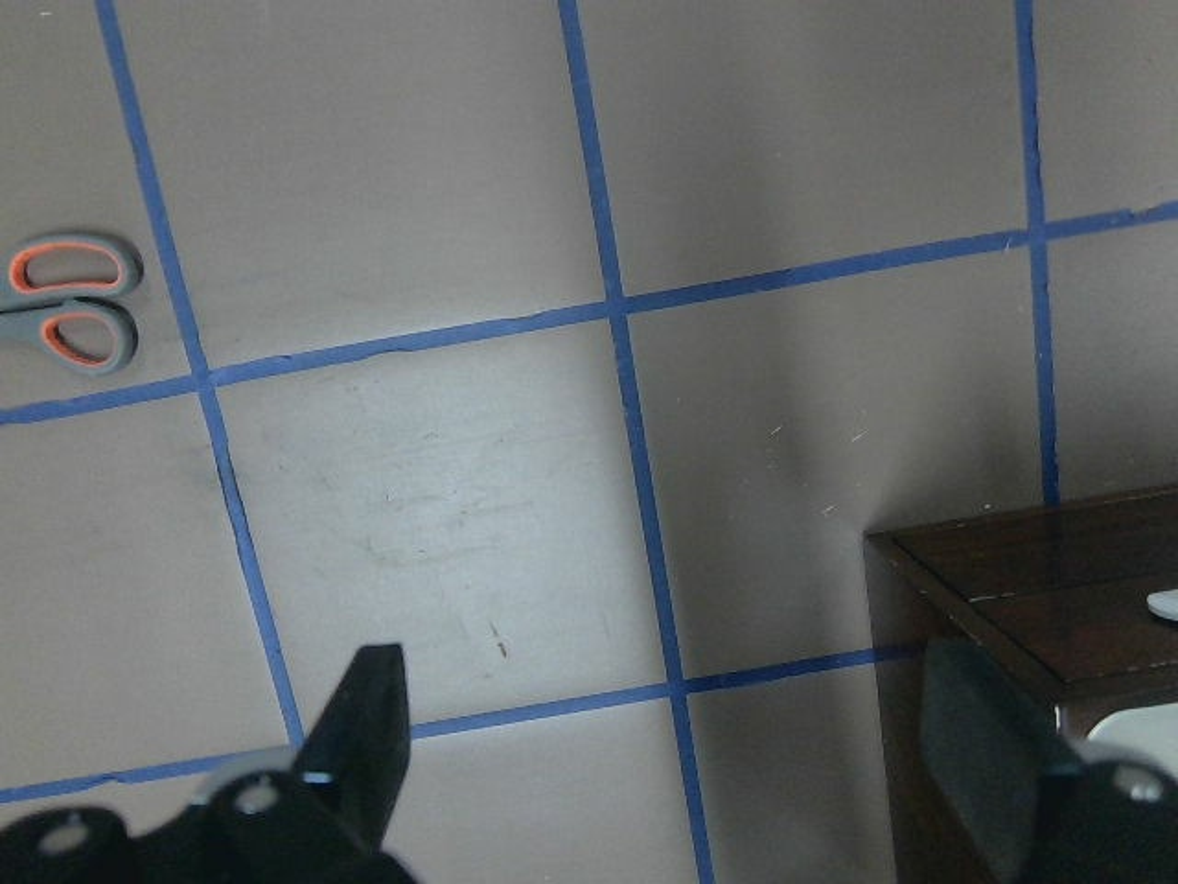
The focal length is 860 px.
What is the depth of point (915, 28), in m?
0.46
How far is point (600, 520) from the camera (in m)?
0.51
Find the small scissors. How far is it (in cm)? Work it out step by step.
Position in the image: (34, 308)
Edge pixels: (65, 364), (73, 233)
Span in the image = √((73 - 65)² + (364 - 233)²) = 131 px
True span ≈ 7.2 cm
Depth = focal length · true span / span in the image = 860 · 7.2 / 131 = 47.3 cm
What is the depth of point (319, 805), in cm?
9.4
